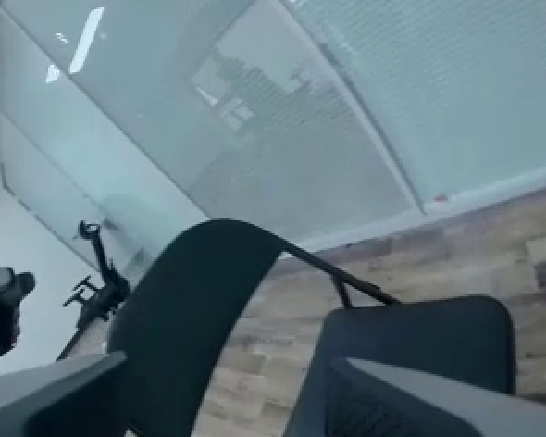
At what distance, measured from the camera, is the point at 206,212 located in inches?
68.80

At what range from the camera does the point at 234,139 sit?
1.285 metres

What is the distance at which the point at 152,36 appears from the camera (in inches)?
39.64

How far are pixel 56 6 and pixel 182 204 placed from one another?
4.509ft

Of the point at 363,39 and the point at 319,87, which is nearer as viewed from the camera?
the point at 363,39

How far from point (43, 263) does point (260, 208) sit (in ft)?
11.666

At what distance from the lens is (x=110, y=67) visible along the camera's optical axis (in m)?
1.174

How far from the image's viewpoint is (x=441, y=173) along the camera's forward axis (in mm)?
1061

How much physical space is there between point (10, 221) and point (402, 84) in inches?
180.11

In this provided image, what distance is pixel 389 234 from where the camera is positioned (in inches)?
52.94

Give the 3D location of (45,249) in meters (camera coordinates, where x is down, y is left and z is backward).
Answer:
(0.425, 3.199, -3.171)

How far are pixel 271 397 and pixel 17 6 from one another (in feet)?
8.118

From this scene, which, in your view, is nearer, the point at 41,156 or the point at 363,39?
the point at 363,39

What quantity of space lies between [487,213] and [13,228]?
4.841 metres

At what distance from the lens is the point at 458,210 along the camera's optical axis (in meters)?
1.121

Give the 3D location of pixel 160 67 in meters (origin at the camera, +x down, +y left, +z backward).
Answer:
(-0.690, 0.491, -1.111)

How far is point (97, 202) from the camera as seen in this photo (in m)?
2.203

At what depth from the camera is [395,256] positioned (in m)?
1.224

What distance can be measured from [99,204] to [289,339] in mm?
2025

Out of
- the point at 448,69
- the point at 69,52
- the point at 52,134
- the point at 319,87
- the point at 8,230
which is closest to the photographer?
the point at 448,69

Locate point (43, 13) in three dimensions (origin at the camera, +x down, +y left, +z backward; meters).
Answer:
(-1.128, 1.181, -1.002)

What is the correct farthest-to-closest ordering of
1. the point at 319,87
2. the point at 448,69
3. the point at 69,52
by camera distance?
the point at 69,52 → the point at 319,87 → the point at 448,69
